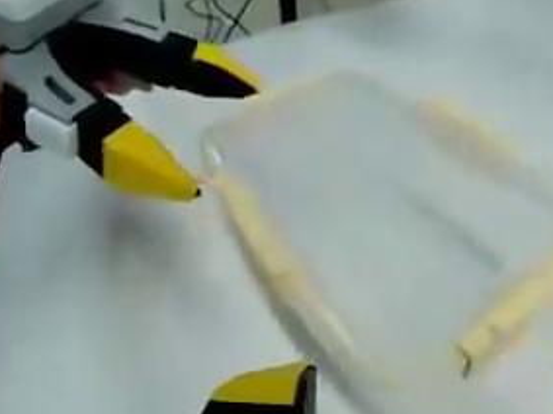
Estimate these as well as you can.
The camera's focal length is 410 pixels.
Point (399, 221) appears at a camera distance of 236 millimeters.
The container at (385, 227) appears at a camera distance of 236 millimeters.
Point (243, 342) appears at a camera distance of 201 millimeters.
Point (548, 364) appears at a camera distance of 147 millimeters.
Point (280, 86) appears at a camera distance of 408 millimeters.
